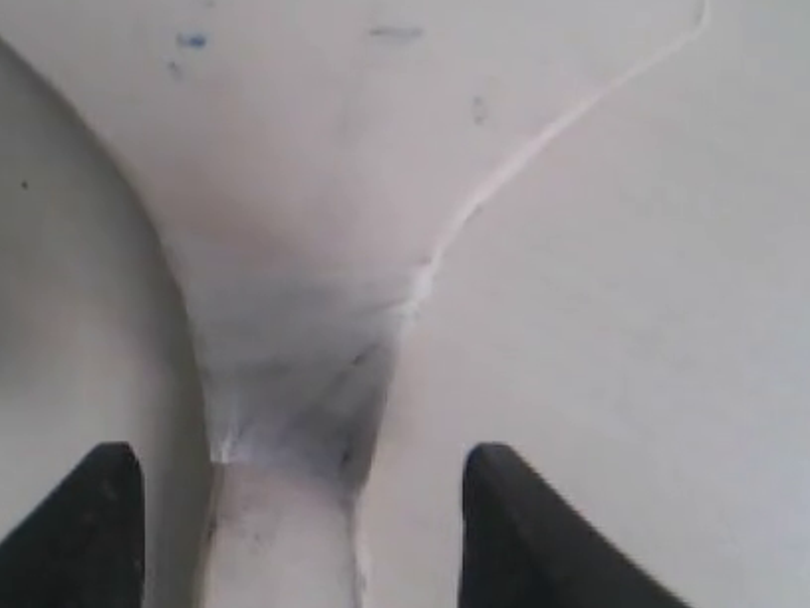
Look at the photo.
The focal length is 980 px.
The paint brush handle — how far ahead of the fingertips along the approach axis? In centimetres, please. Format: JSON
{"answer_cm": 1.1}

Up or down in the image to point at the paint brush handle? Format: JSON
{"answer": "down"}

